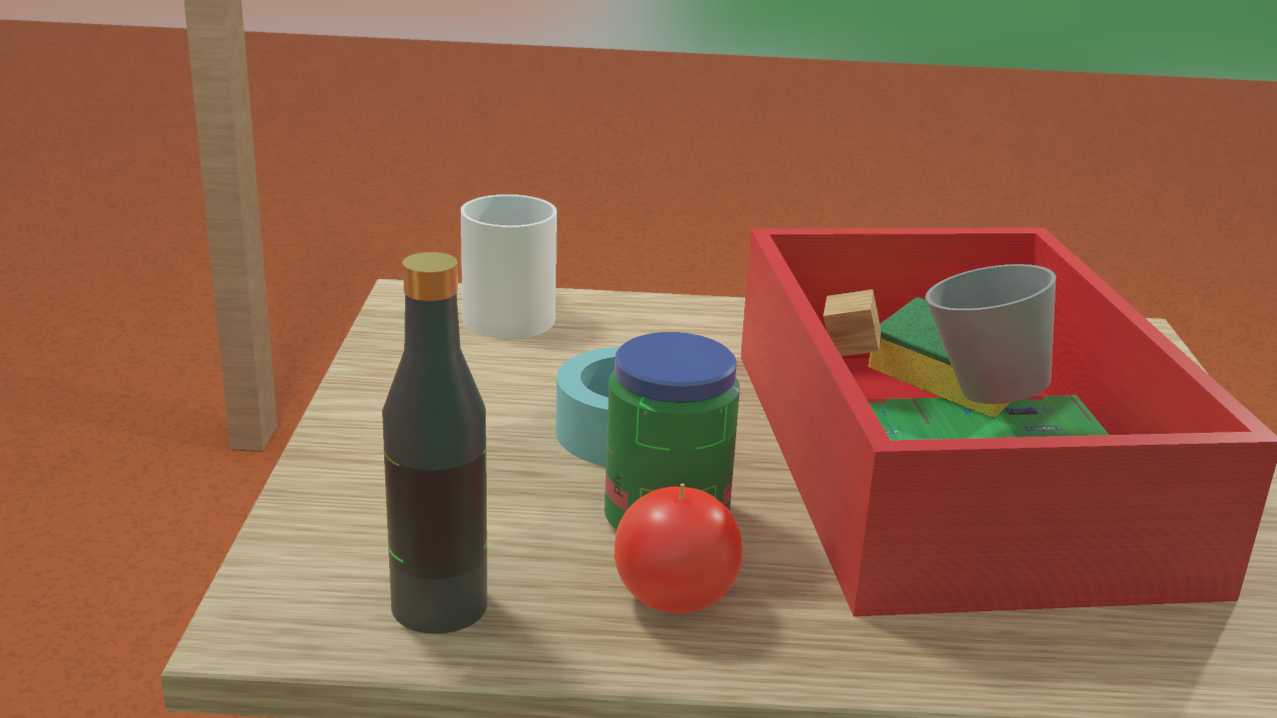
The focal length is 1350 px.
Q: Straight-line distance, the spot at x=568, y=671 to the cube at x=853, y=322, in centimetres? Roughly is fine. Reply in plain English.
A: Somewhere around 36 centimetres.
Q: What's the z-distance of the jar at x=670, y=419 from the camera, in centimetres? Roughly is fine. Reply in plain English.
A: I'd estimate 87 centimetres.
Q: distance from the jar at x=670, y=419 to the spot at x=229, y=261, in centimetres? Roughly is fine. Reply in plain English.
A: Best guess: 158 centimetres.
Q: I want to know how far the bottle at x=435, y=462 is from the camera. Give it in centimetres. Roughly is fine. Reply in plain English.
A: Around 77 centimetres.
Q: What's the distance from my viewpoint to the cube at x=853, y=322, in centimetres? Roughly is fine. Reply in plain English.
A: 101 centimetres or so.
Q: Give an estimate of the distance between the bottle at x=435, y=462 and the spot at x=1074, y=202. Give it in centimetres. Roughly is fine. Reply in plain English.
A: Roughly 345 centimetres in a straight line.
